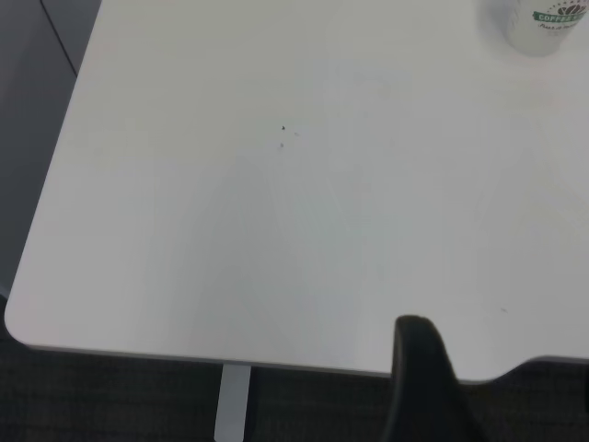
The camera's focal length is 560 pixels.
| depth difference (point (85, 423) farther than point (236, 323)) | 0.744 m. |
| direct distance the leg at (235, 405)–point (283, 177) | 0.816 m. |
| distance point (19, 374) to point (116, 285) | 0.946 m. |
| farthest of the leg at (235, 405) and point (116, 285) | The leg at (235, 405). |
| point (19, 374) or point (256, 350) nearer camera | Point (256, 350). |
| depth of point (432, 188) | 0.536 m. |
